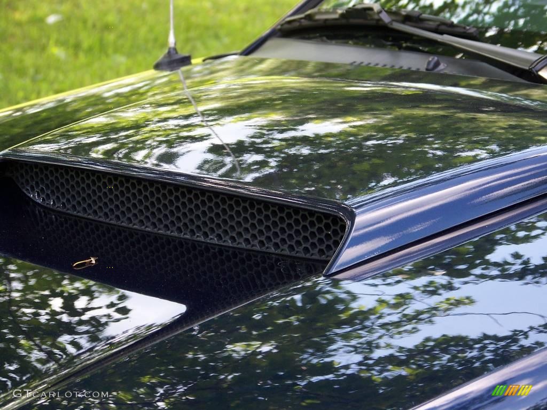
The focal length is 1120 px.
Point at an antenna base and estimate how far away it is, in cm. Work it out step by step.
Pixel: (172, 61)
Edges: (154, 65), (190, 57)
Size in pixels = sqrt((190 - 154)**2 + (65 - 57)**2) = 37 px
Physical size ~ 8.9 cm
Depth = focal length * physical size / size in pixels = 1120 * 8.9 / 37 = 269.4 cm
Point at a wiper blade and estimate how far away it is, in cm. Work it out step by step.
Pixel: (374, 20)
Edges: (286, 18), (477, 30)
Size in pixels = sqrt((477 - 286)**2 + (30 - 18)**2) = 191 px
Physical size ~ 42.0 cm
Depth = focal length * physical size / size in pixels = 1120 * 42.0 / 191 = 246.3 cm
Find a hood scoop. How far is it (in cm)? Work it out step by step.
Pixel: (181, 210)
Edges: (6, 172), (340, 241)
Size in pixels = sqrt((340 - 6)**2 + (241 - 172)**2) = 341 px
Physical size ~ 55.3 cm
Depth = focal length * physical size / size in pixels = 1120 * 55.3 / 341 = 181.6 cm
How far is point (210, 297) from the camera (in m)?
1.624
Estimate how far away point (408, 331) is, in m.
1.458
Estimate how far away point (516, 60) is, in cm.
213.9
